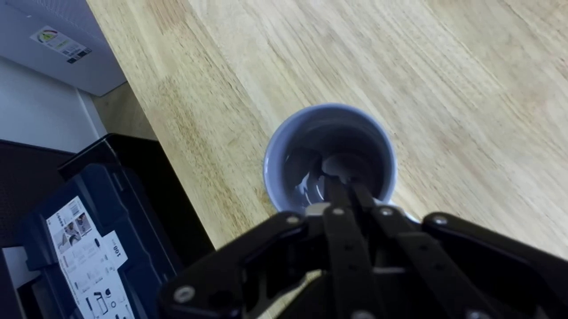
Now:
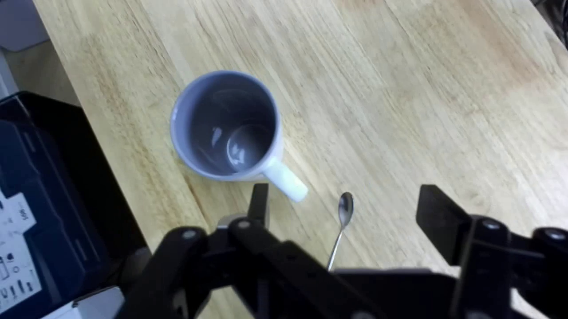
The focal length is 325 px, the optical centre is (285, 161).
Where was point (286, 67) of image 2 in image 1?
[374, 83]
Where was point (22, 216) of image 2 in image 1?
[116, 253]
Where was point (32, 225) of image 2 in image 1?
[124, 261]
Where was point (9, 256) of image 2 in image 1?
[107, 291]
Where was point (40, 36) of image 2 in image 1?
[119, 78]
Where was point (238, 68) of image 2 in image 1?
[318, 91]
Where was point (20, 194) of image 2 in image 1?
[113, 232]
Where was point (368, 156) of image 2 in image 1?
[492, 179]
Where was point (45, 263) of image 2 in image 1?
[139, 299]
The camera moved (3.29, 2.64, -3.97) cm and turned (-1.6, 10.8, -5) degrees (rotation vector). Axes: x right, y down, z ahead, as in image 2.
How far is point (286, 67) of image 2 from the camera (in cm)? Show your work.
Match in image 1: (374, 83)
Lens distortion: small
With the camera's turn undone = (374, 83) rotated by (1.6, -10.8, 5) degrees = (318, 81)
Disparity in x = 318 - 286 = 32 px
Pixels from centre = 318 - 285 = 33 px
Depth = (focal length * move right - pixels from centre * move ahead) / disparity = (325 * 3.29 - 33 * (-3.97)) / 32 = (1069.25 - (-131.01)) / 32 = 1200.26 / 32 = 37.5 cm
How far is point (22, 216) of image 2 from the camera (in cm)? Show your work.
Match in image 1: (116, 253)
Lens distortion: small
With the camera's turn undone = (116, 253) rotated by (1.6, -10.8, 5) degrees = (22, 235)
Disparity in y = 235 - 216 = 19 px
Pixels from centre = 235 - 161 = 74 px
Depth = (focal length * move down - pixels from centre * move ahead) / disparity = (325 * 2.64 - 74 * (-3.97)) / 19 = (858 - (-293.78)) / 19 = 1151.78 / 19 = 60.6 cm
